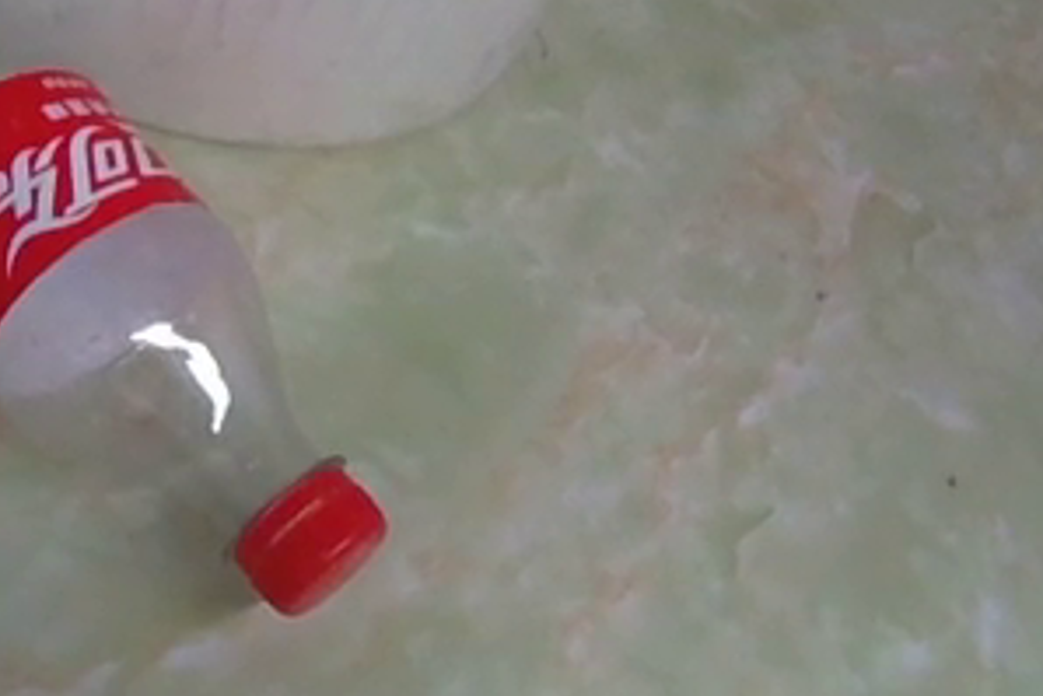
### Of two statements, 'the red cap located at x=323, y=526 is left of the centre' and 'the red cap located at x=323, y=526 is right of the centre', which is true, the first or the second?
The first.

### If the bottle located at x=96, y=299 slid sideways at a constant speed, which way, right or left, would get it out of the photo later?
Right.

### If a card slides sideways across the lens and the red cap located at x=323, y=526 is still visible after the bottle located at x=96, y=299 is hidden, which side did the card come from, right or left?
Left.

